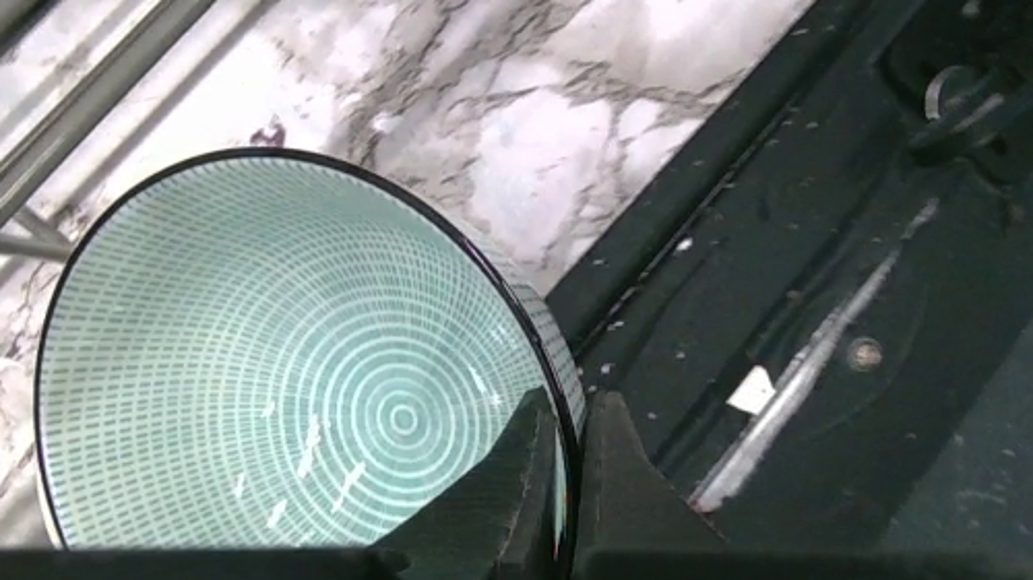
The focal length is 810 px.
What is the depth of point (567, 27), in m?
0.264
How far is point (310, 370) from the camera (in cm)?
17.6
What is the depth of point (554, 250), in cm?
26.1
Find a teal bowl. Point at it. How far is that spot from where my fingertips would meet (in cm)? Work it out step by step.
Where the fingertips would meet: pixel (577, 410), depth ≈ 14.9 cm
Teal bowl: pixel (284, 353), depth ≈ 17.4 cm
Ahead = object depth - fingertip depth = 17.4 - 14.9 = 2.5 cm
Right of the fingertips ≈ -6.5 cm
Down from the fingertips ≈ -0.9 cm
Straight-line distance = √(ahead² + right² + down²) = √(2.5² + (-6.5)² + (-0.9)²) = 7.0 cm
